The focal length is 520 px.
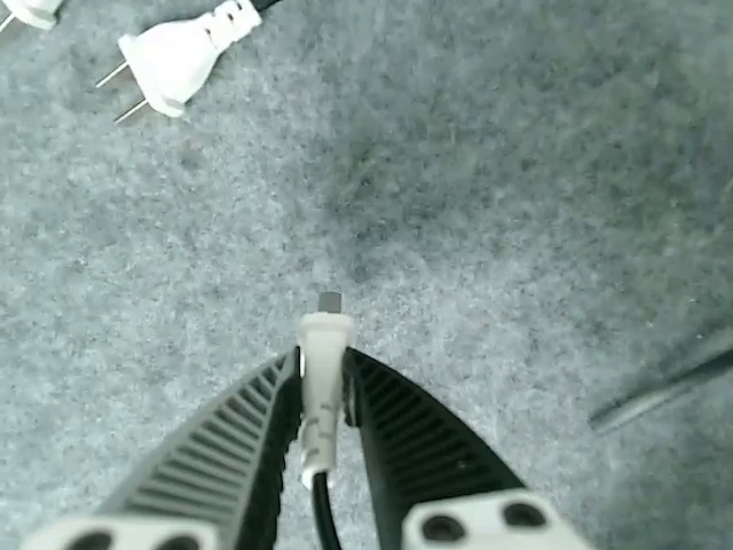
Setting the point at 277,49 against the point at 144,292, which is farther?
the point at 144,292

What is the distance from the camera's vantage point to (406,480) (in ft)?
0.276

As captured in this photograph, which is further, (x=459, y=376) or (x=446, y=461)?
(x=459, y=376)

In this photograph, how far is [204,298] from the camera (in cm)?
17.2

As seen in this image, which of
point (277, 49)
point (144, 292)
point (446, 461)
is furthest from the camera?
point (144, 292)

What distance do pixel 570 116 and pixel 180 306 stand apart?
5.39 inches

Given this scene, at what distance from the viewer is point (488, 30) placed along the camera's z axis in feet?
0.489

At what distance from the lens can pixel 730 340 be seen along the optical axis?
0.169m

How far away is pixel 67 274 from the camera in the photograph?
6.75 inches

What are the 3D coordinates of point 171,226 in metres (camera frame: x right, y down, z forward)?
(-0.062, -0.016, 0.166)

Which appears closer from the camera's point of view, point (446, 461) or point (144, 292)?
point (446, 461)

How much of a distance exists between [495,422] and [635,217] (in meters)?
0.081

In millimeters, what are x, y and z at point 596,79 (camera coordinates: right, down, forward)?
(67, -57, 151)

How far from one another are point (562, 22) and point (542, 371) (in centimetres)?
10.7

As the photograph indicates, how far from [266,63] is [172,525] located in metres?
0.127

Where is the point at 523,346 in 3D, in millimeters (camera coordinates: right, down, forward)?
(53, 23, 172)

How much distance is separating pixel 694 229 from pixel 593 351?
48 mm

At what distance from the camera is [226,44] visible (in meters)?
0.147

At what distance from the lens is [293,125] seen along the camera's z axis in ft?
0.516

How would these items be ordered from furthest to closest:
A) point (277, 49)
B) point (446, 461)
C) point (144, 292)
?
point (144, 292) → point (277, 49) → point (446, 461)

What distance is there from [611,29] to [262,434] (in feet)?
0.470

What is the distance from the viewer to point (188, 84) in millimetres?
149

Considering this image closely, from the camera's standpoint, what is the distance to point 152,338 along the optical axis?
0.177m
